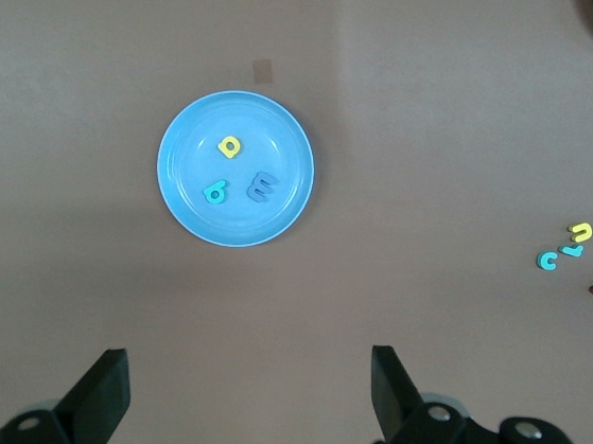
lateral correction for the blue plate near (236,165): 4.5 cm left
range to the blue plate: 53.9 cm
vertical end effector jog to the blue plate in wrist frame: 7.3 cm up
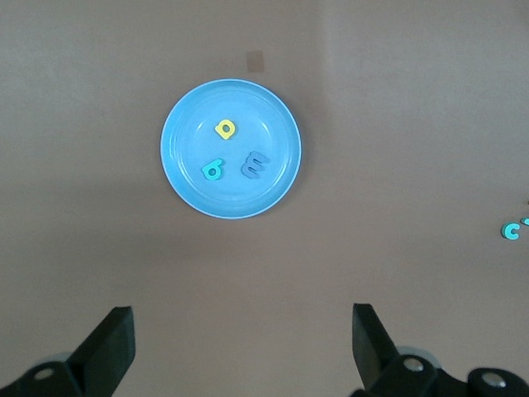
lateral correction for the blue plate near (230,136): 4.5 cm left
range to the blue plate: 53.9 cm
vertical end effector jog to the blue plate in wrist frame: 8.0 cm up
